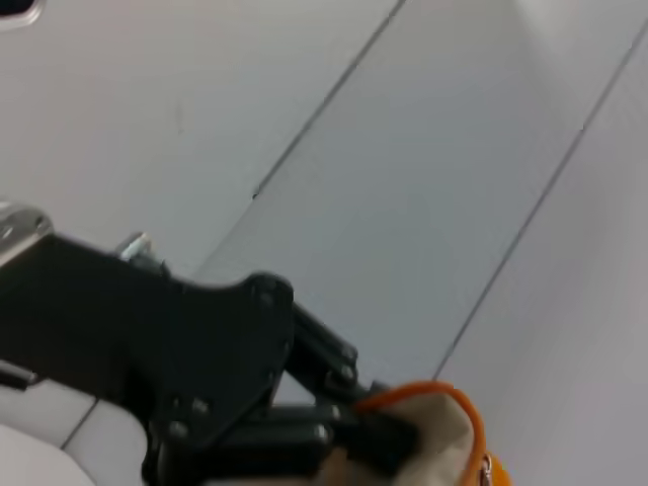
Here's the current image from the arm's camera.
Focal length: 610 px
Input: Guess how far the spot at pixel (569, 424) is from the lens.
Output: Approximately 21.6 inches
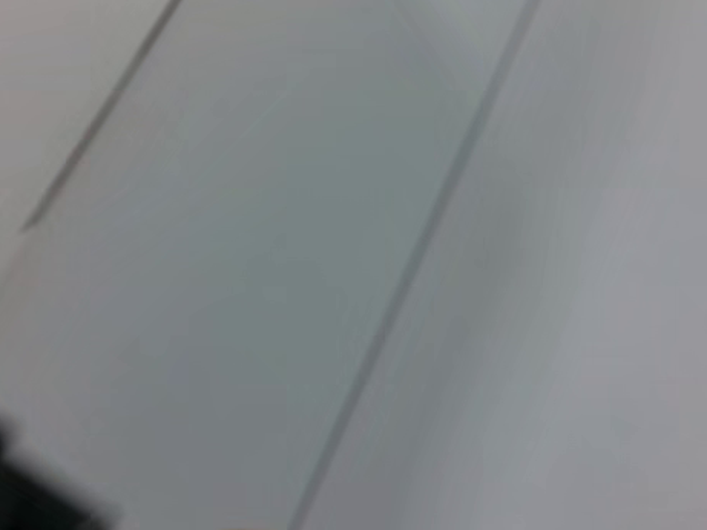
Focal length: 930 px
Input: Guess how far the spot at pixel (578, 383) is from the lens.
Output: Approximately 23.6 inches
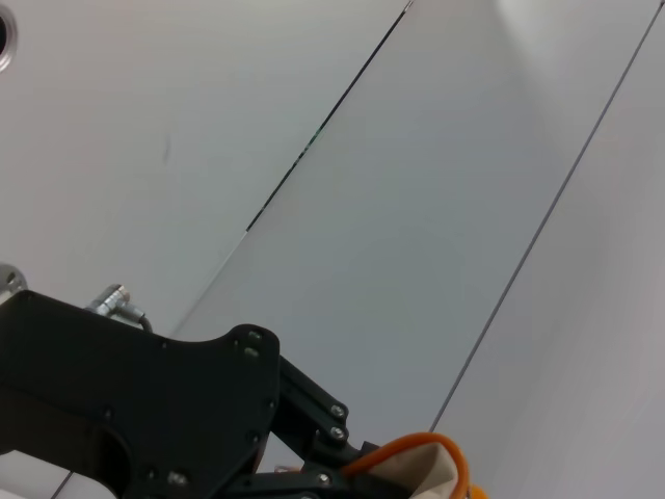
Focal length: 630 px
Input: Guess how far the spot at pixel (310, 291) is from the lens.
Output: Approximately 29.4 inches
